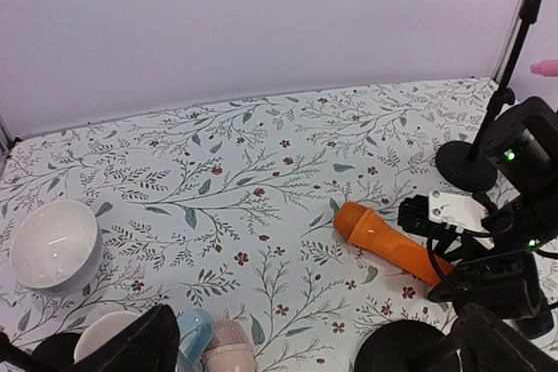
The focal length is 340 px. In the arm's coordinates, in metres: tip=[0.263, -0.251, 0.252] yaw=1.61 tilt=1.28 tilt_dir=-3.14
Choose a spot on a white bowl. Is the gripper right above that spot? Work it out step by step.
White bowl: pixel (55, 242)
Going straight down, the gripper lands: below the picture
Offset right in the picture: about -0.285 m
Offset up in the picture: about 0.128 m
Picture right, in the arm's axes = (cos(yaw), sin(yaw)) = (cos(1.61), sin(1.61)) = (-0.039, 0.999)
Picture up, in the arm's axes = (-sin(yaw), cos(yaw)) = (-0.999, -0.039)
Move = offset right * picture right + offset up * picture up = -0.285 * (-0.039, 0.999) + 0.128 * (-0.999, -0.039) = (-0.117, -0.290) m
New position = tip + move = (0.263, -0.251) + (-0.117, -0.290) = (0.146, -0.541) m
Distance to move = sqrt((-0.117)^2 + (-0.290)^2) = 0.313 m
Lined up (within 0.02 m)? 0.313 >= 0.02, so no
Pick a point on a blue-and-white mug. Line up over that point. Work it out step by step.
Blue-and-white mug: pixel (192, 330)
Going straight down, the gripper lands: below the picture
Offset right in the picture: about -0.075 m
Offset up in the picture: about 0.042 m
Picture right, in the arm's axes = (cos(yaw), sin(yaw)) = (cos(1.61), sin(1.61)) = (-0.039, 0.999)
Picture up, in the arm's axes = (-sin(yaw), cos(yaw)) = (-0.999, -0.039)
Move = offset right * picture right + offset up * picture up = -0.075 * (-0.039, 0.999) + 0.042 * (-0.999, -0.039) = (-0.039, -0.077) m
New position = tip + move = (0.263, -0.251) + (-0.039, -0.077) = (0.224, -0.328) m
Distance to move = sqrt((-0.039)^2 + (-0.077)^2) = 0.086 m
Lined up before the move (within 0.02 m)? 0.086 >= 0.02, so no
